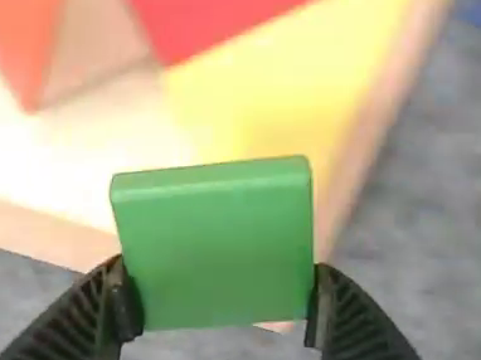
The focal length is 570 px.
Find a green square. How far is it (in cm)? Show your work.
Location: (217, 237)
Endpoints: (124, 255), (311, 236)
Span in pixels = √((311 - 124)² + (255 - 236)²) = 188 px
Physical span ≈ 3.7 cm
Distance from the camera = focal length · physical span / span in pixels = 570 · 3.7 / 188 = 11.2 cm
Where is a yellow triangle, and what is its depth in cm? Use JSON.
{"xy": [281, 88], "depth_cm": 14.1}
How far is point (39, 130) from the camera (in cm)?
15.0
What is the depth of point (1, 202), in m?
0.155
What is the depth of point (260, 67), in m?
0.139
